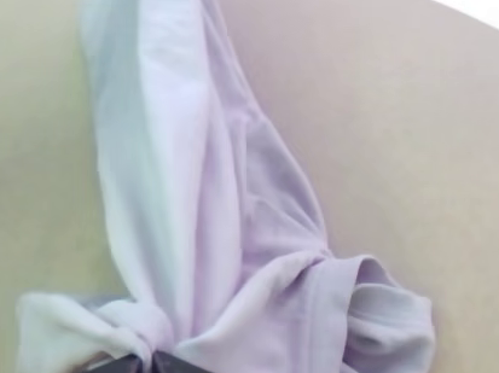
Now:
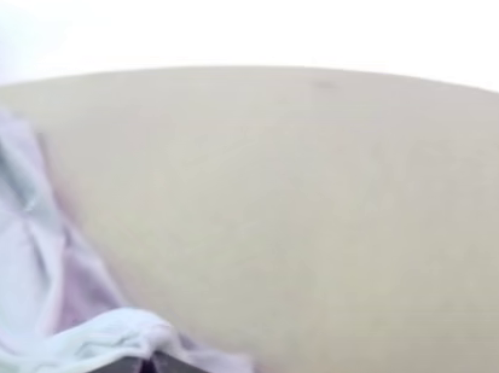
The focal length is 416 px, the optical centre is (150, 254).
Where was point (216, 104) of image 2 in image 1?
[428, 38]
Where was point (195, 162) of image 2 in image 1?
[404, 86]
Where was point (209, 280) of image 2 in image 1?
[407, 212]
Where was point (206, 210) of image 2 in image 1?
[412, 139]
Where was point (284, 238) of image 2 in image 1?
[481, 198]
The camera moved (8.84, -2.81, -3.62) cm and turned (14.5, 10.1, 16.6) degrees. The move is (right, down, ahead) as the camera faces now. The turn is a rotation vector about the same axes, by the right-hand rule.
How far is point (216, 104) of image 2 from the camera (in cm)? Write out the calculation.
In image 1: (428, 38)
Lens distortion: too large to triangulate
Depth ≈ 45.3 cm
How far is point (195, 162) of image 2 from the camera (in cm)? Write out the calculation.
In image 1: (404, 86)
Lens distortion: too large to triangulate
Depth ≈ 41.5 cm
